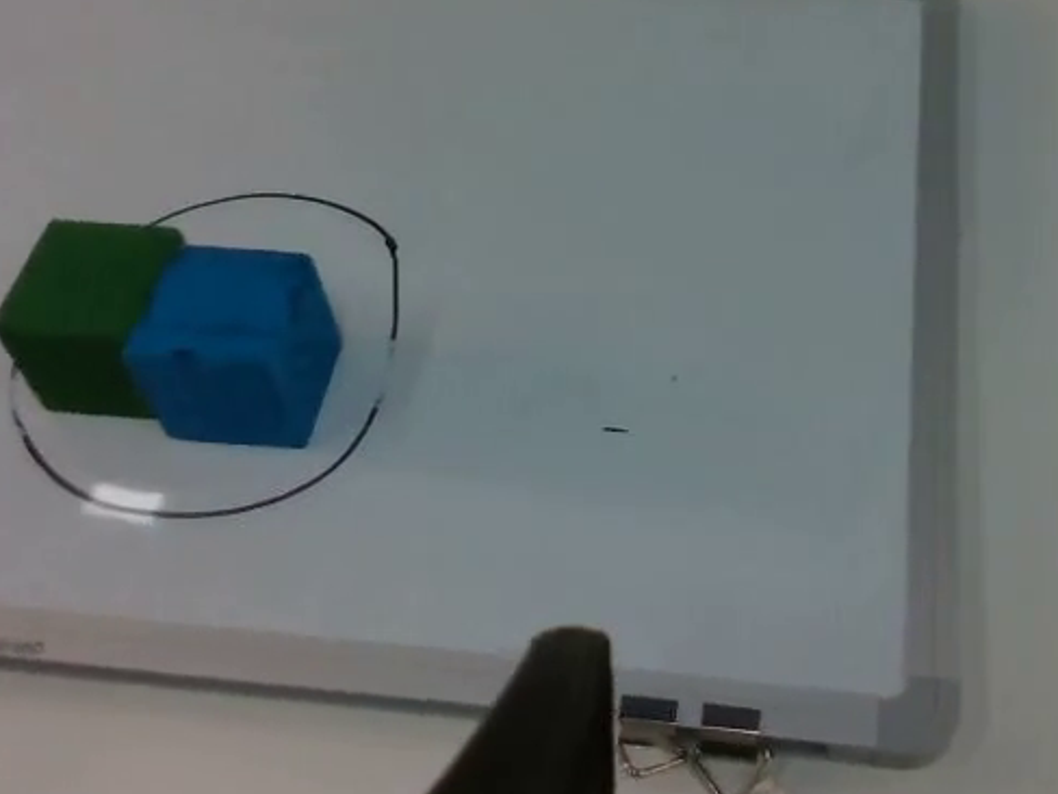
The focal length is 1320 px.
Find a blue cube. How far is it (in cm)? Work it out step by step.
Pixel: (233, 348)
Edge pixels: (131, 339), (339, 353)
Span in the image = √((339 - 131)² + (353 - 339)²) = 208 px
True span ≈ 7.3 cm
Distance from the camera = focal length · true span / span in the image = 1320 · 7.3 / 208 = 46.3 cm
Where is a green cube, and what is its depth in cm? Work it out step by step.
Pixel: (79, 296)
Edge pixels: (64, 410), (97, 224)
Span in the image = √((97 - 64)² + (410 - 224)²) = 189 px
True span ≈ 6.6 cm
Distance from the camera = focal length · true span / span in the image = 1320 · 6.6 / 189 = 46.1 cm
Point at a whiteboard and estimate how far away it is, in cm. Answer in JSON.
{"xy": [638, 176], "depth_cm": 55.1}
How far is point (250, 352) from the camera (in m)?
0.429
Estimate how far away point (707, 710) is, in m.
0.395
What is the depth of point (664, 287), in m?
0.510
